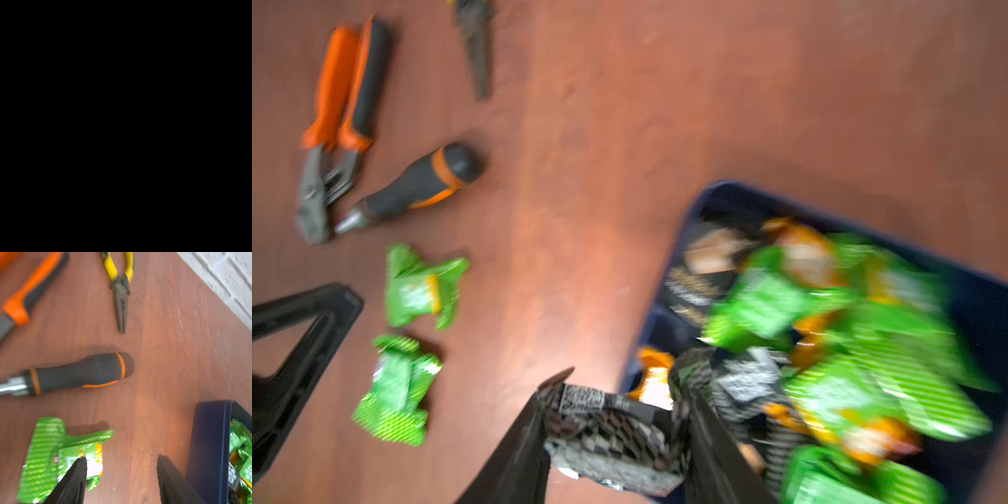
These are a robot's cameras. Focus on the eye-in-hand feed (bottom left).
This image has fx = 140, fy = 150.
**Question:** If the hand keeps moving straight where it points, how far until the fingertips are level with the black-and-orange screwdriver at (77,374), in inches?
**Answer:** 2.7 inches

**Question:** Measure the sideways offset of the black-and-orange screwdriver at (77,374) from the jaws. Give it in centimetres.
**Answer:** 4.6 centimetres left

